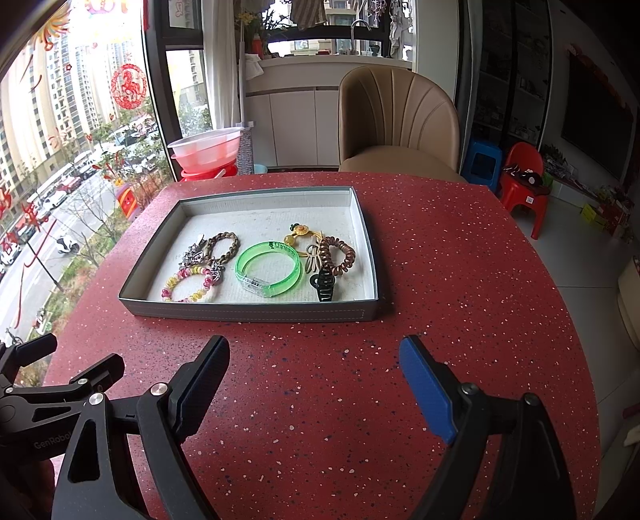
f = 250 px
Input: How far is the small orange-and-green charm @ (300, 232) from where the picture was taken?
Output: 32.1 centimetres
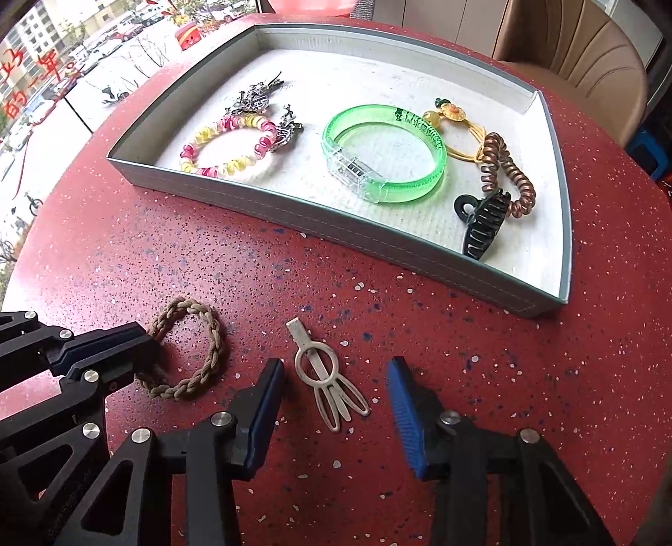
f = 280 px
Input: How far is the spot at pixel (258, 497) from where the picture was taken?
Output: 10.3 centimetres
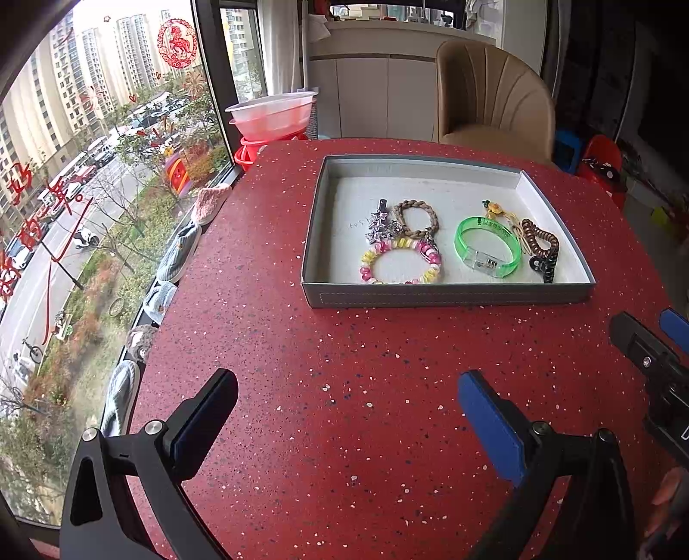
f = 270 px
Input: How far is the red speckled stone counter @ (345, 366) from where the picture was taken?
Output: 19.8 centimetres
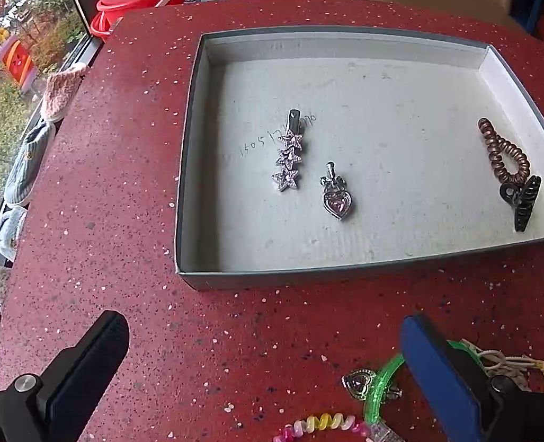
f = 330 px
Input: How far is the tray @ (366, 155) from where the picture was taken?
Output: 22.3 centimetres
